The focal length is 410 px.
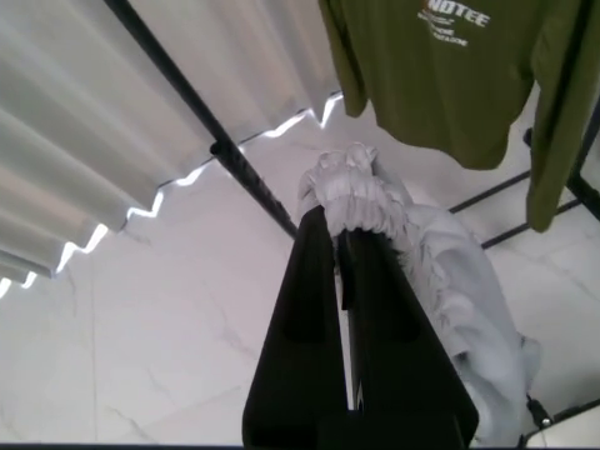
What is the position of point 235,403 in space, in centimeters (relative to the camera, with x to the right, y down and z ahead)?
(-18.9, 52.8, 119.3)

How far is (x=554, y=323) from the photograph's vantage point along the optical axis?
101.4 cm

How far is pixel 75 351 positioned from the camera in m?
1.51

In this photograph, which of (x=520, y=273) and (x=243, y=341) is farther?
(x=243, y=341)

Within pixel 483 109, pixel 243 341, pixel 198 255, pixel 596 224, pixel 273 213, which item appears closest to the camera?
pixel 483 109

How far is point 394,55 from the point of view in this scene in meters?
0.68

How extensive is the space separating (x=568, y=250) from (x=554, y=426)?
20.73 inches

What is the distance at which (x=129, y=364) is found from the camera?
140.3 cm

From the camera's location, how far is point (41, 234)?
1624 millimetres

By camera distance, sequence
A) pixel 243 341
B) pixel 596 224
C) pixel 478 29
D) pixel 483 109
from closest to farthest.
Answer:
pixel 478 29 < pixel 483 109 < pixel 596 224 < pixel 243 341

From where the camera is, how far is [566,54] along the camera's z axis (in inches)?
18.87

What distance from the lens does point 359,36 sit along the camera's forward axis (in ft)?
2.23

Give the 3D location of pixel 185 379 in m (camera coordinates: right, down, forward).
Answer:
(-0.368, 0.499, 1.302)

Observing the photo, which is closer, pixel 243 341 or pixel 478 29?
pixel 478 29

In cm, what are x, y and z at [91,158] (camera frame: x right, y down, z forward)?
(-72.3, -23.3, 140.3)

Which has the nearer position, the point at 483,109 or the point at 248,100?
the point at 483,109

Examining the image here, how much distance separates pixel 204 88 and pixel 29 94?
51.6cm

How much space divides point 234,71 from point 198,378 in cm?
100.9

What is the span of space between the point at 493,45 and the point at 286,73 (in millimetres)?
978

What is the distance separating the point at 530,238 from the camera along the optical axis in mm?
1121

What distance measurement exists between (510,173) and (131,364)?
1.39m

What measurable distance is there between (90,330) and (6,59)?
0.96 meters

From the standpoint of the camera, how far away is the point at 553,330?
3.308ft
